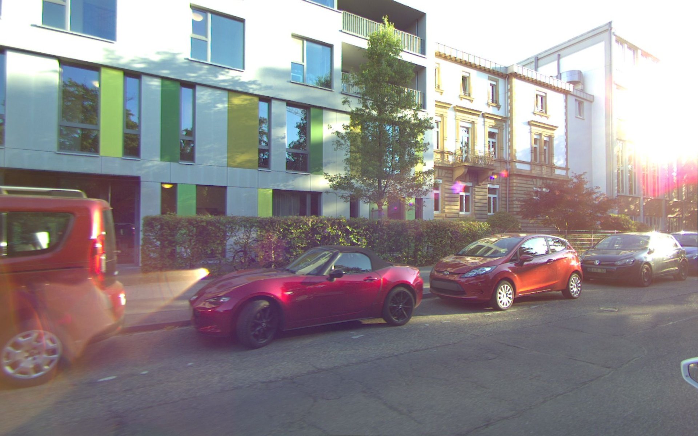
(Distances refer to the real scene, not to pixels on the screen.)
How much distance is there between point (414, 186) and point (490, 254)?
706 centimetres

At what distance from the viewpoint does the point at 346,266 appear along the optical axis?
5.39 m

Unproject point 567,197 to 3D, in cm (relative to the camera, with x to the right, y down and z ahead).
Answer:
(1202, -127, 1994)

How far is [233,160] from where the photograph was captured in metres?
14.5

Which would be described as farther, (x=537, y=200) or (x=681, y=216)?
(x=681, y=216)

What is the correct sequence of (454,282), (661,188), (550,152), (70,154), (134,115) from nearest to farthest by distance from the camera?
(454,282) → (70,154) → (134,115) → (550,152) → (661,188)

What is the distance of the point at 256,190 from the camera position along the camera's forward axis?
15.0 meters

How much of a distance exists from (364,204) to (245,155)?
6026 millimetres

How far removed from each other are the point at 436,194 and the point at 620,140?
785 inches

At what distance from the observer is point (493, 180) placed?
25.1 metres

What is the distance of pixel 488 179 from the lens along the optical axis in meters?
24.7

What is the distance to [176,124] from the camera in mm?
13446

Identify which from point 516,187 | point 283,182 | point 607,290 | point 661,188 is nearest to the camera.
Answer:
point 607,290

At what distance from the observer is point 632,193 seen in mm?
31317

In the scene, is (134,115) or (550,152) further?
(550,152)

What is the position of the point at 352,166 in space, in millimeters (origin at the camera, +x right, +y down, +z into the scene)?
(22, -2499, 17243)

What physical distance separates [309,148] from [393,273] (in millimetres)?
11450

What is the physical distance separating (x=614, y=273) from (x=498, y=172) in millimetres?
16122

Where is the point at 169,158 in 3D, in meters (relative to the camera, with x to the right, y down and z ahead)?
(-6.77, -2.23, 13.29)

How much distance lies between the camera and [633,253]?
395 inches

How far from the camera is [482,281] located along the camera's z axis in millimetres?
6803

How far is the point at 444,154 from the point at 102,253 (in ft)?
68.5

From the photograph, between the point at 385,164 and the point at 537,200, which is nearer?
the point at 385,164
